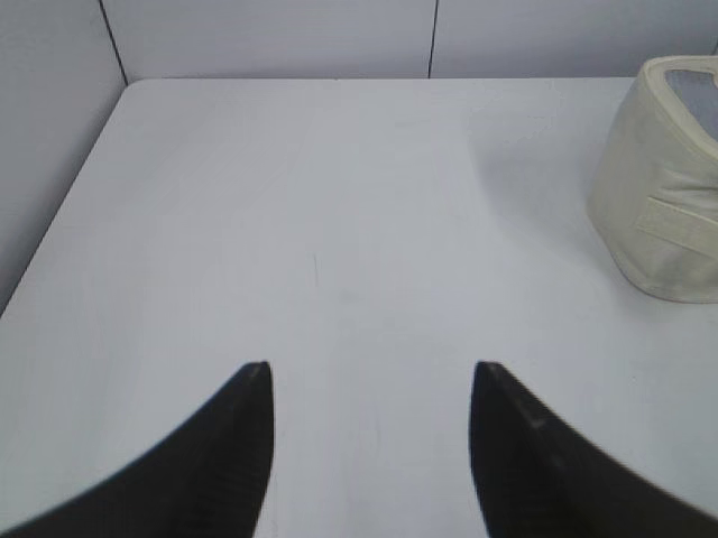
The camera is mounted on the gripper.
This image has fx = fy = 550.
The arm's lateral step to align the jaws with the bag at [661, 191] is 21.0 cm to the right.
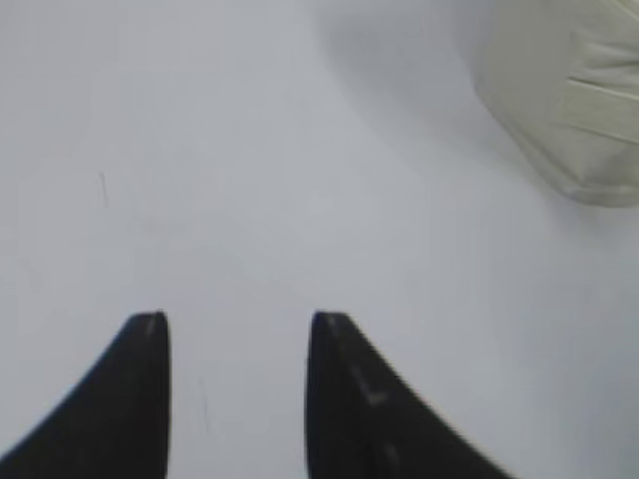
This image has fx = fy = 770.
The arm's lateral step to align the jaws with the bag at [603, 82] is 19.3 cm to the right.
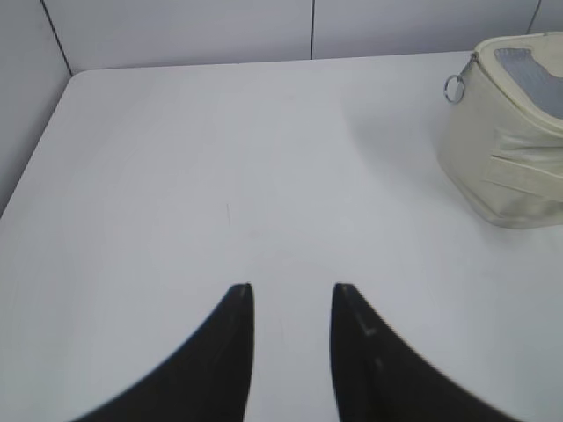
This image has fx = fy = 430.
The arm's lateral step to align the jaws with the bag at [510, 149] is 20.1 cm to the right.
